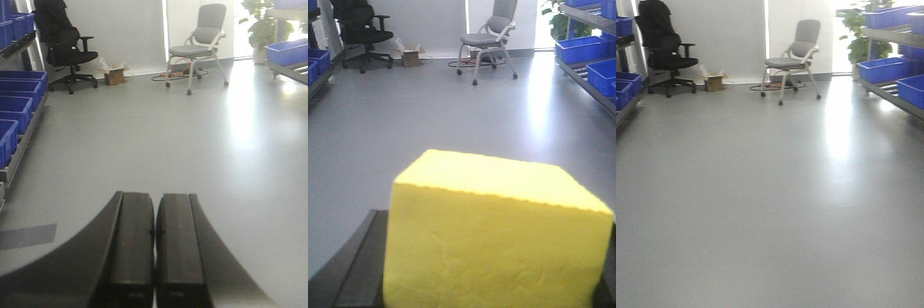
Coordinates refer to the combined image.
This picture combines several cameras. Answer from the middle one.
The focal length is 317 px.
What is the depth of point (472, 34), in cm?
365.6
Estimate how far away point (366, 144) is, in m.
2.330
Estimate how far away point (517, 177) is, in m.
0.089
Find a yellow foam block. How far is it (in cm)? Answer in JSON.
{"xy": [494, 224], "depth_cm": 7.5}
